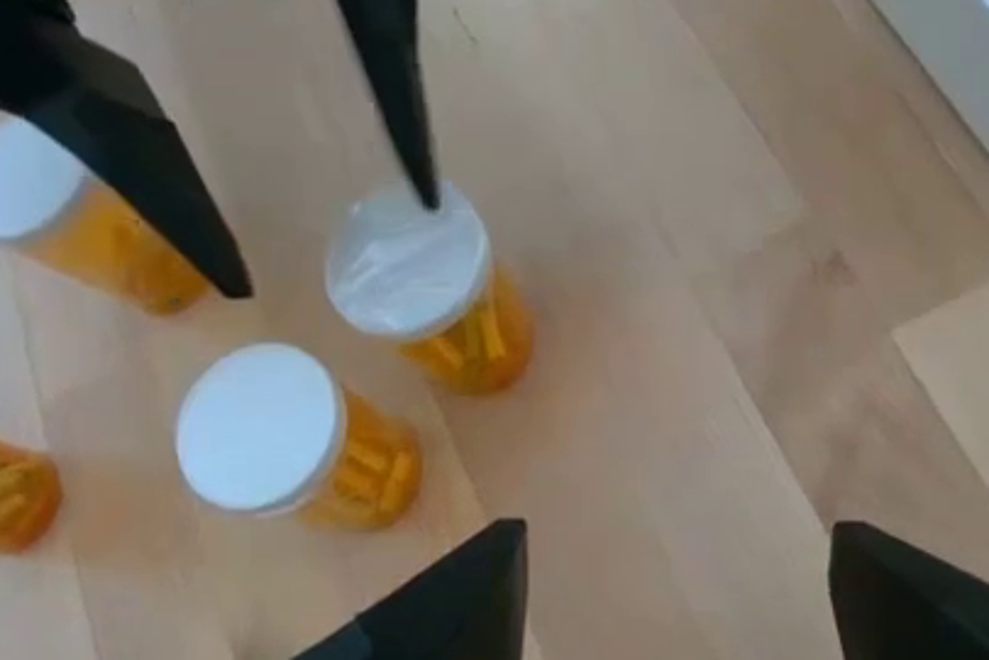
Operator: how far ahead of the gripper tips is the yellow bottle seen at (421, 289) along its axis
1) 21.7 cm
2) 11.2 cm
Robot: 2)
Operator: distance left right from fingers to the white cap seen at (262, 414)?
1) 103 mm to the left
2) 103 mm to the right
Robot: 1)
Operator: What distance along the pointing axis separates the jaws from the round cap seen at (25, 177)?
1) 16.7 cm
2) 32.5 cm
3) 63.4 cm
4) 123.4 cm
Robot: 1)
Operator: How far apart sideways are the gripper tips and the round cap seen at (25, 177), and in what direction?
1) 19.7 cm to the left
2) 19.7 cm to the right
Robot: 1)
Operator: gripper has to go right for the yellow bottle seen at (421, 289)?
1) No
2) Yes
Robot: 1)
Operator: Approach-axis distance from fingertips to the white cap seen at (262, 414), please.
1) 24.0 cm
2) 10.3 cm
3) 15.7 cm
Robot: 2)
